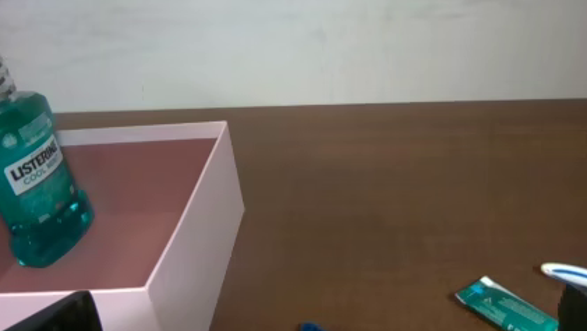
What's the z-distance of point (x=95, y=78) from the camera?
About 68 cm
What's the depth of point (x=375, y=324) in this frame?
About 30 cm
Who is nearer to the camera, point (x=96, y=243) or point (x=265, y=166)?
Point (x=96, y=243)
How far off is point (x=516, y=159) from whoever took this picture?
About 46 cm
How far is point (x=190, y=221) from me, looking through this camera?
About 28 cm
In the actual world, point (x=375, y=324) is how far from point (x=95, y=78)?
About 57 cm
Point (x=82, y=140) closer than 74 cm to the lens?
Yes
